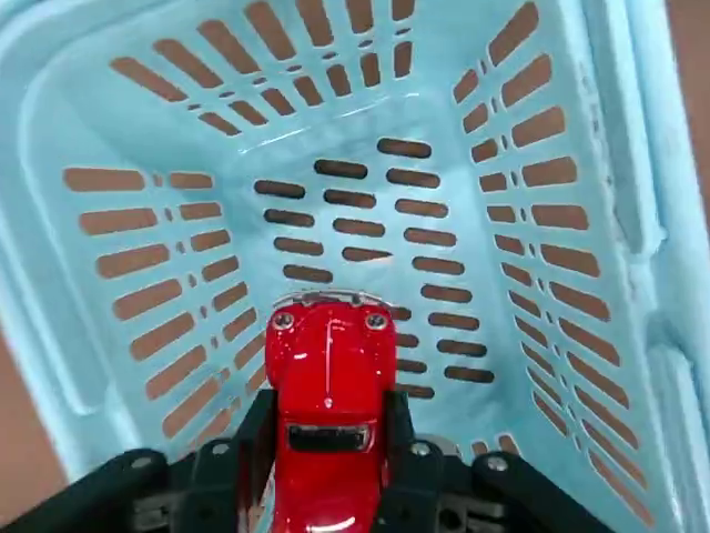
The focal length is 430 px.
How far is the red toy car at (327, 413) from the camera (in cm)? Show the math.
Actual size ≈ 3.3 cm
Edges: (276, 413), (385, 413)
Size in pixels = 385 - 276 = 109 px
Depth = focal length · actual size / size in pixels = 430 · 3.3 / 109 = 13.0 cm
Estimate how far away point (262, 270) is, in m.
0.32
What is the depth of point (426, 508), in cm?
7.9
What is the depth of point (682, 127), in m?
0.12
